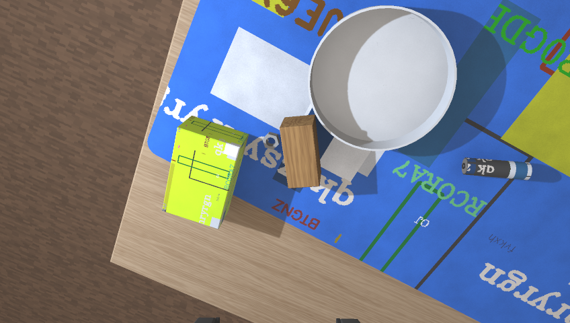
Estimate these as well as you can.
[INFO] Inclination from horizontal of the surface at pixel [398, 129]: 0 degrees
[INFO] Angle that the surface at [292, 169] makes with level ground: 0 degrees
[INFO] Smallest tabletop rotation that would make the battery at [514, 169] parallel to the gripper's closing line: 1 degree
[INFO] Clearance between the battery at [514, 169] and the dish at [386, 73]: 44 mm
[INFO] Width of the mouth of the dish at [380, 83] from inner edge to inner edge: 106 mm
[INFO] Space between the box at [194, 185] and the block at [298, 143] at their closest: 34 mm
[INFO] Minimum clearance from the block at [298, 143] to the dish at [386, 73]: 4 mm
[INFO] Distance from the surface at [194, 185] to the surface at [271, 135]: 79 mm
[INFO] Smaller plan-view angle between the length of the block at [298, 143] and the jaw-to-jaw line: 81 degrees
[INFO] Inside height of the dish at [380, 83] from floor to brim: 18 mm
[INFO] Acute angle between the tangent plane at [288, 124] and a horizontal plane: 89 degrees
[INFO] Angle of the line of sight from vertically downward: 24 degrees
